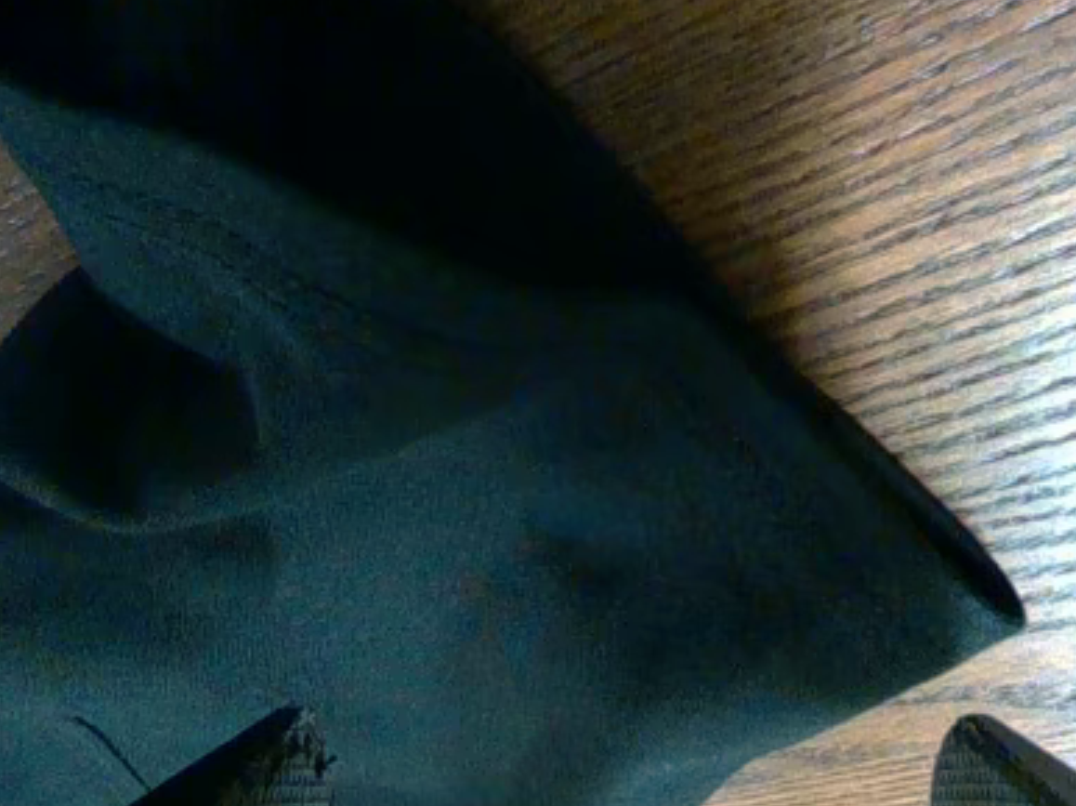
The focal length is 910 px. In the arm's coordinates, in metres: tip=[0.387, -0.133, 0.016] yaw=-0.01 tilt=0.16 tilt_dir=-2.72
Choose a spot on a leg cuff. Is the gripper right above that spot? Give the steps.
Leg cuff: pixel (865, 556)
Where the gripper would land: (653, 631)
Offset right in the picture ≈ 0.024 m
Offset up in the picture ≈ 0.013 m
Picture right, in the arm's axes = (cos(yaw), sin(yaw)) = (cos(-0.01), sin(-0.01)) = (1.000, -0.010)
Picture up, in the arm's axes = (-sin(yaw), cos(yaw)) = (0.010, 1.000)
Move = offset right × picture right + offset up × picture up = 0.024 × (1.000, -0.010) + 0.013 × (0.010, 1.000) = (0.024, 0.013) m
Goal = tip + move = (0.387, -0.133) + (0.024, 0.013) = (0.411, -0.120) m
Length of the move = √(0.024² + 0.013²) = 0.027 m
Lined up (within 0.02 m)? 0.027 ≥ 0.02, so no
